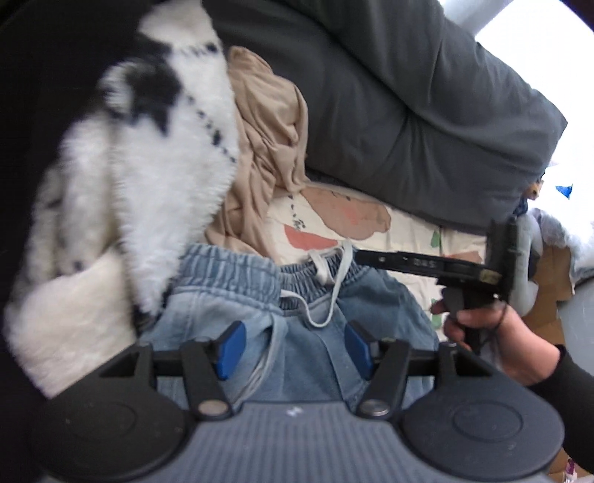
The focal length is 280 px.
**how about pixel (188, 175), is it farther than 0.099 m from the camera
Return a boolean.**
true

